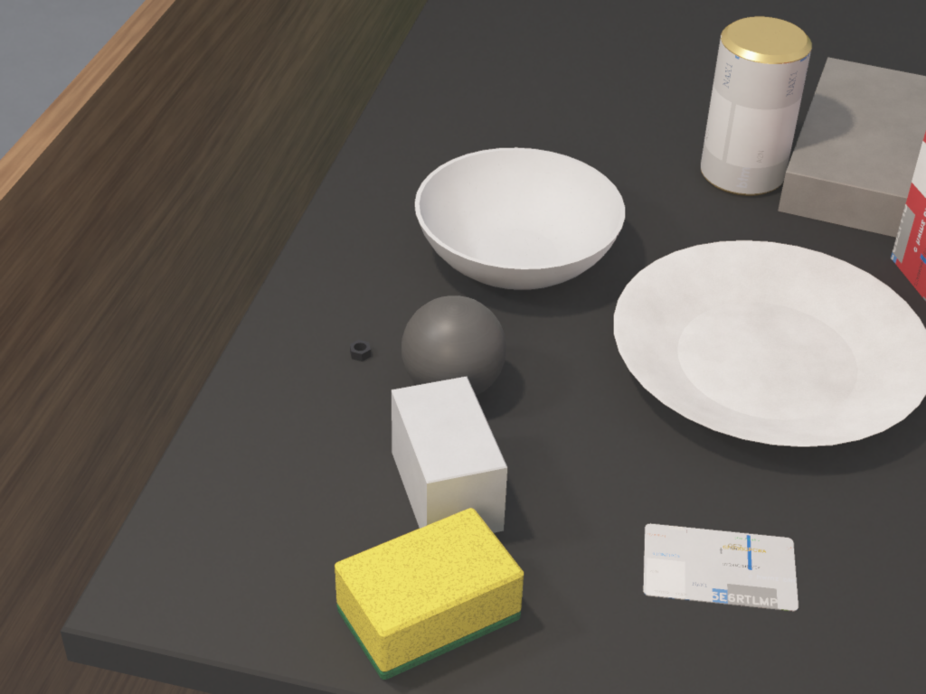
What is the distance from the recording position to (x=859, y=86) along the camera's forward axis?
1.160 m

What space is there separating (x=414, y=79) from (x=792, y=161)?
339 millimetres

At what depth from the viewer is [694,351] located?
0.954 m

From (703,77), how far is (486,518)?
0.568 meters

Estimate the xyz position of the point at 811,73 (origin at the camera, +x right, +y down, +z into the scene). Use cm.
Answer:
(30.5, -23.9, 124.8)

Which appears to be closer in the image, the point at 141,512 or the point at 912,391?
the point at 141,512

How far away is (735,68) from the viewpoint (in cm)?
103.7

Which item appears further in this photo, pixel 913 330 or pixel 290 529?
pixel 913 330

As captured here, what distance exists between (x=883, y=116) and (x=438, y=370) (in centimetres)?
47.0

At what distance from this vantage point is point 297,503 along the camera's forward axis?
2.778 feet

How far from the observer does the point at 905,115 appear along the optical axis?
1.128 m

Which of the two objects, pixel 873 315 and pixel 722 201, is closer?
pixel 873 315

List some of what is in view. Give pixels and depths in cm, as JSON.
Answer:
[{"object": "bowl", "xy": [519, 216], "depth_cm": 106.3}, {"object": "nut", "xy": [360, 350], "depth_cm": 95.3}]

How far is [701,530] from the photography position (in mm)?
837

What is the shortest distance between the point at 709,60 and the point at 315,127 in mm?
383

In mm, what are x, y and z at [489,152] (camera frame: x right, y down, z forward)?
(20, -144, 1057)

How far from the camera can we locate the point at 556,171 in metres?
1.059

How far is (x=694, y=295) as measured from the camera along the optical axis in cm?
99.2
